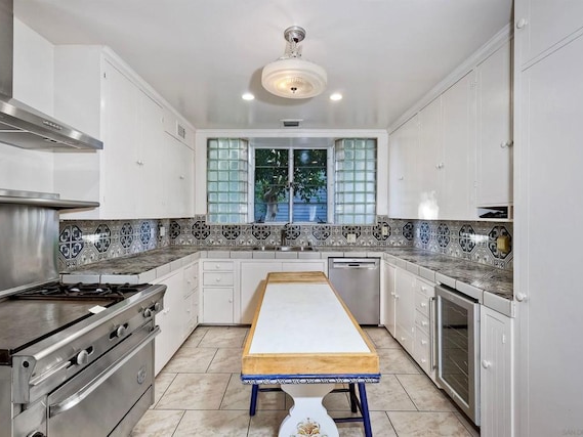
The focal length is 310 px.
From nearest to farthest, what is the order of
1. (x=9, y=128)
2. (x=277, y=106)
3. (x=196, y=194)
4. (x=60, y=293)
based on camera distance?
(x=9, y=128) < (x=60, y=293) < (x=277, y=106) < (x=196, y=194)

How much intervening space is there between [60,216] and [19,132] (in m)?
0.77

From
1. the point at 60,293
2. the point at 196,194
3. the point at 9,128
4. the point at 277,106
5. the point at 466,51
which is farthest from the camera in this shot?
the point at 196,194

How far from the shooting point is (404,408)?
7.06ft

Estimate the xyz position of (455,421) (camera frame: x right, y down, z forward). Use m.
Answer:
(1.07, 1.33, 2.03)

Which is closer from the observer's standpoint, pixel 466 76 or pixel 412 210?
pixel 466 76

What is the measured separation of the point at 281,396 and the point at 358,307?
1616 millimetres

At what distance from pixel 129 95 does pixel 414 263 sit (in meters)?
2.75

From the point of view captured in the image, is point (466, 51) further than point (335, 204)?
No

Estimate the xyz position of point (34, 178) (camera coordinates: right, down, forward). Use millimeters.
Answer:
(-1613, -250, 1891)

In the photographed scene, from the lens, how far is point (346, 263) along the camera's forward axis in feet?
11.8

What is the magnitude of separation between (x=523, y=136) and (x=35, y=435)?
2.38 meters

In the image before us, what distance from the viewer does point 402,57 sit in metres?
2.18

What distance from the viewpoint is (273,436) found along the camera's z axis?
1.86 metres

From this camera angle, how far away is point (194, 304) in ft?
11.2

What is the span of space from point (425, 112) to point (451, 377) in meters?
2.25

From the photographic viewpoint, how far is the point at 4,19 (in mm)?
1519

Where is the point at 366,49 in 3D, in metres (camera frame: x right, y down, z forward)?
(0.50, -1.13, 2.06)

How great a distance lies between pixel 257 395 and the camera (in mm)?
2181

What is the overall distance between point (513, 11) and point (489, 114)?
0.56 m

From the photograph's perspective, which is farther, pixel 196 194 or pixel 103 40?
pixel 196 194

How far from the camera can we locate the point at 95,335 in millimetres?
1328

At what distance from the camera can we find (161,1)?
1.58 metres
